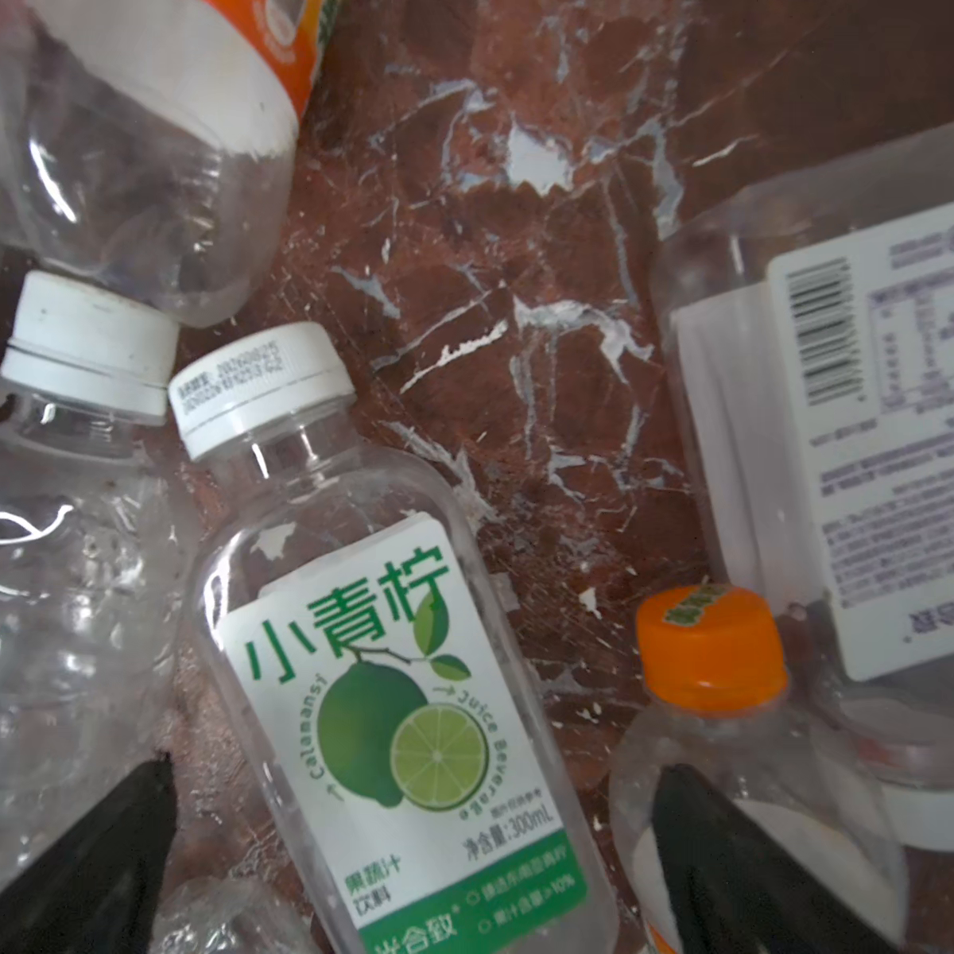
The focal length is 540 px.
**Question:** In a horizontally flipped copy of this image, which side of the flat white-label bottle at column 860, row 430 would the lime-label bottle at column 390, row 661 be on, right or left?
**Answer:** right

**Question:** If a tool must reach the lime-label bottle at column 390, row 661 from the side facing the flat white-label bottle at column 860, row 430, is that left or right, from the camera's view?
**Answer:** right

